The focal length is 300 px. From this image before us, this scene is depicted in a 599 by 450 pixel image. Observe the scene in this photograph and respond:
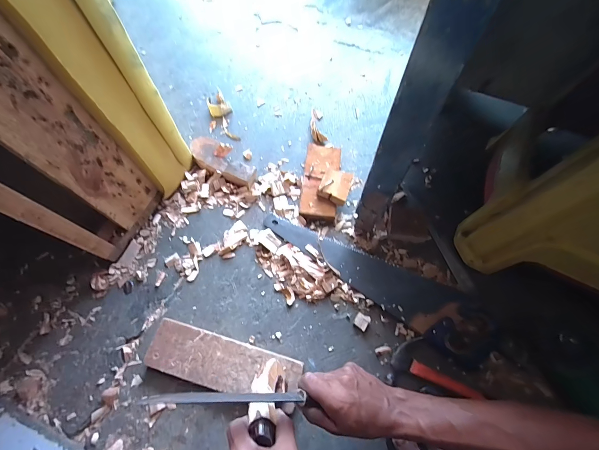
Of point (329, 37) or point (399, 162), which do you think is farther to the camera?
point (329, 37)

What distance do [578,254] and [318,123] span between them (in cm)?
56.4

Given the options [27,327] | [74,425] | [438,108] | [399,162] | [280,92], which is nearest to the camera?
[438,108]

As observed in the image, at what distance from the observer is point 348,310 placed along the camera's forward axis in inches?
22.48

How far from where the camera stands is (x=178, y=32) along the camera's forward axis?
0.890 meters

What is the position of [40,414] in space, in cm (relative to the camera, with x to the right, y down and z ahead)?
(-44.8, 32.7, 51.0)

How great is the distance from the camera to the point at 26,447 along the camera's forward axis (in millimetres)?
481

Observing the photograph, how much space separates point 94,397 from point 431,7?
0.732 meters

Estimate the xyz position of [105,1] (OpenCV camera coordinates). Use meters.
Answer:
(-0.248, -0.286, 0.377)

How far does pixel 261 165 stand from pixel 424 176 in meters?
0.378

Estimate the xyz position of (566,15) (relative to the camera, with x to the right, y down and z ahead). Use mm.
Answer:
(484, -379, 535)

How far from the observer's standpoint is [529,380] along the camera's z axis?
519mm

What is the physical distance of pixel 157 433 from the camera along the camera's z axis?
1.641 ft

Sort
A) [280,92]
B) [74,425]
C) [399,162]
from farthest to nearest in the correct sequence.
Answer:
1. [280,92]
2. [74,425]
3. [399,162]

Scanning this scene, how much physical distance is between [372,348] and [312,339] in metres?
0.112

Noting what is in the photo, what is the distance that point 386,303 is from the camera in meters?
0.564

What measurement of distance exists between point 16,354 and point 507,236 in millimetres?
910

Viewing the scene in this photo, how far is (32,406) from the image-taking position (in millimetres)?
514

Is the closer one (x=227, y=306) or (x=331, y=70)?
(x=227, y=306)

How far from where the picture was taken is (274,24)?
882 mm

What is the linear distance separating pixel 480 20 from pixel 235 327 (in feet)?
1.822

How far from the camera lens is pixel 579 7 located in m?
0.510

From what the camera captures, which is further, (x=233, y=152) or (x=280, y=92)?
(x=280, y=92)
